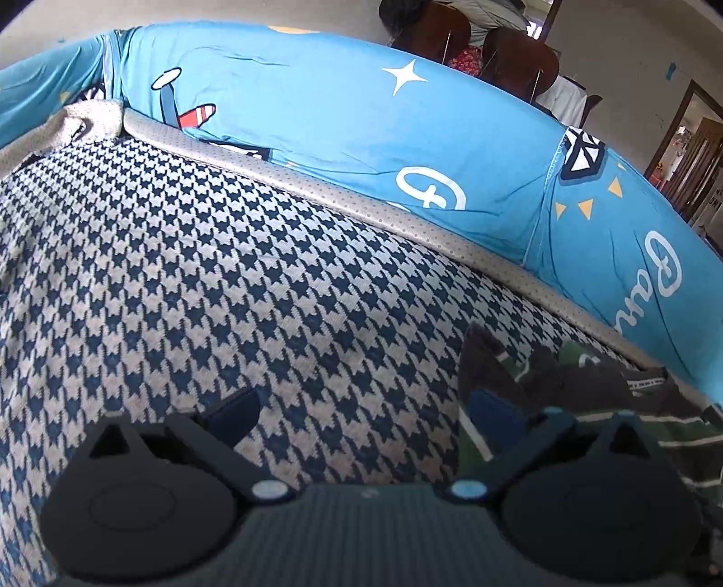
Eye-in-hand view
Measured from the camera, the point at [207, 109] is 14.5 inches away.
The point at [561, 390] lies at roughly 8.3 inches from the camera.
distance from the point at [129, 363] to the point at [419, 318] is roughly 8.8 inches
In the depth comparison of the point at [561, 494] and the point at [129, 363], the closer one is the point at [561, 494].
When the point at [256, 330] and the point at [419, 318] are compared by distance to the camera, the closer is the point at [256, 330].
